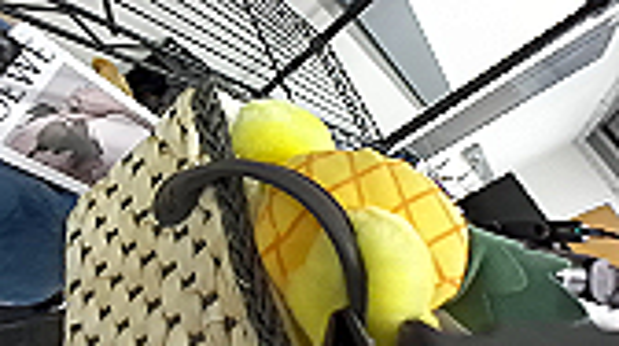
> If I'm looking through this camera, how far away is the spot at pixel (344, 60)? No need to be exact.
The estimated depth of the spot at pixel (344, 60) from the camera is 656 millimetres.
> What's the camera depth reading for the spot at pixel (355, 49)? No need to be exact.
In this image, the depth of the spot at pixel (355, 49) is roughly 650 millimetres.
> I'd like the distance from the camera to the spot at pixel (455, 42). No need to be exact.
The image puts the spot at pixel (455, 42) at a depth of 738 millimetres.
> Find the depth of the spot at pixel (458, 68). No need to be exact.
Measured from the camera, the spot at pixel (458, 68) is 833 millimetres away.
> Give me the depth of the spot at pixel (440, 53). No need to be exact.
The spot at pixel (440, 53) appears at a camera distance of 748 millimetres.
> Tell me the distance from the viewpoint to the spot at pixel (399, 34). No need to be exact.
The scene depth at the spot at pixel (399, 34) is 642 millimetres.
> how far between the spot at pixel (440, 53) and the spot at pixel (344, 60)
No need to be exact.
Measured point to point, the spot at pixel (440, 53) and the spot at pixel (344, 60) are 251 millimetres apart.
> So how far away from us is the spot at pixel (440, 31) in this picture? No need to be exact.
From the lens, the spot at pixel (440, 31) is about 672 millimetres away.
